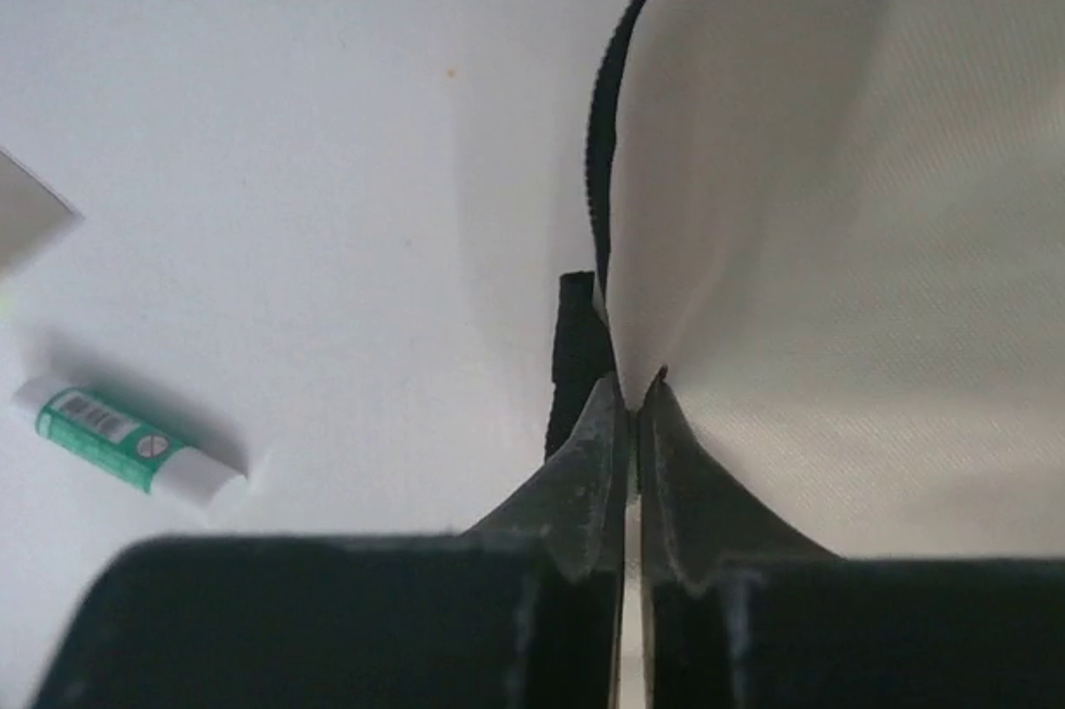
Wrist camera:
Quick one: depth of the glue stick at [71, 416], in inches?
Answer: It's about 9.8 inches away.
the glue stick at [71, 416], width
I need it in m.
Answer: I'd put it at 0.018 metres.
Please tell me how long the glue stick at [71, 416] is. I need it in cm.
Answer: Around 8.4 centimetres long.
